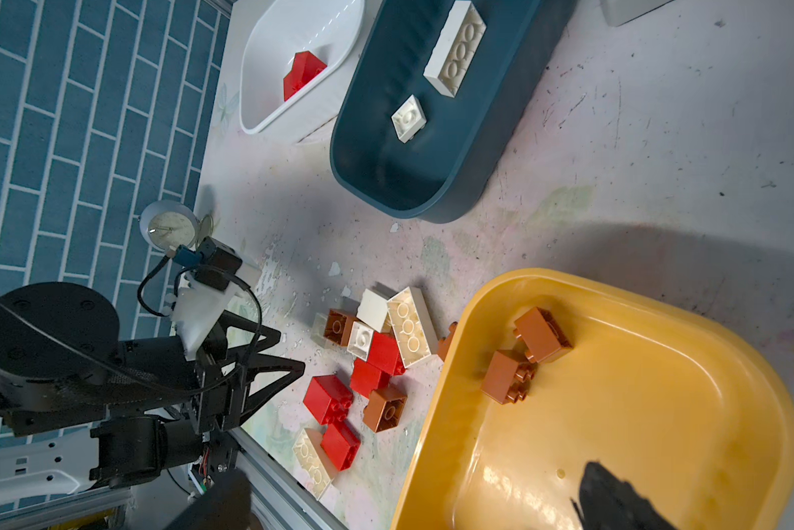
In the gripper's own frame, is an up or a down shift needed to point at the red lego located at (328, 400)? down
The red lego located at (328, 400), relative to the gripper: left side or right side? left
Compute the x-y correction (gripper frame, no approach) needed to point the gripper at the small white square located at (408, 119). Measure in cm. right by 0.5 centimeters and up by 7.6 centimeters
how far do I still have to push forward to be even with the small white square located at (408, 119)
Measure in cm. about 32.7 centimeters
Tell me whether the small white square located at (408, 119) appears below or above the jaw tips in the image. above
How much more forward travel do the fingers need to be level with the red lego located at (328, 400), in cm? about 20.8 centimeters
